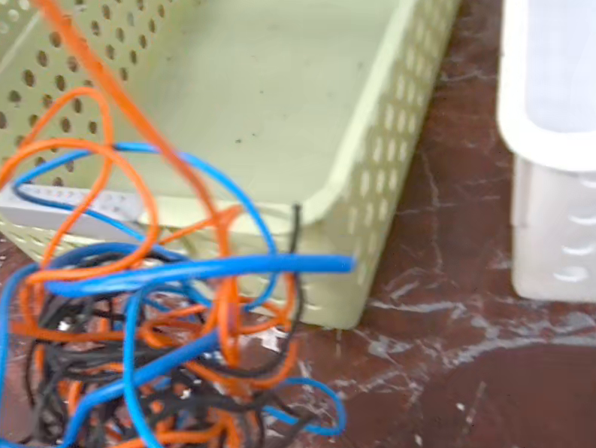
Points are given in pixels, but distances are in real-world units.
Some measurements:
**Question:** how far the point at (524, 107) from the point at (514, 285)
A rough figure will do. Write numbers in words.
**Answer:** eight centimetres

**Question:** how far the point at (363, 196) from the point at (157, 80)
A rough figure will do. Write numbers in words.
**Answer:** twenty-three centimetres

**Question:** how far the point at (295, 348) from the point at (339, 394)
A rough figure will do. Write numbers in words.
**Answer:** three centimetres

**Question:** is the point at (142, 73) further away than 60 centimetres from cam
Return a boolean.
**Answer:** false

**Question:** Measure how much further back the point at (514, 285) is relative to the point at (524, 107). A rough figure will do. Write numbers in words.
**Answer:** six centimetres

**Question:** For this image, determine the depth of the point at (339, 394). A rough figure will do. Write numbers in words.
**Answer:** twenty centimetres

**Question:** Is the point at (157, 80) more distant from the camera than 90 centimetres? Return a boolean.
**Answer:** false

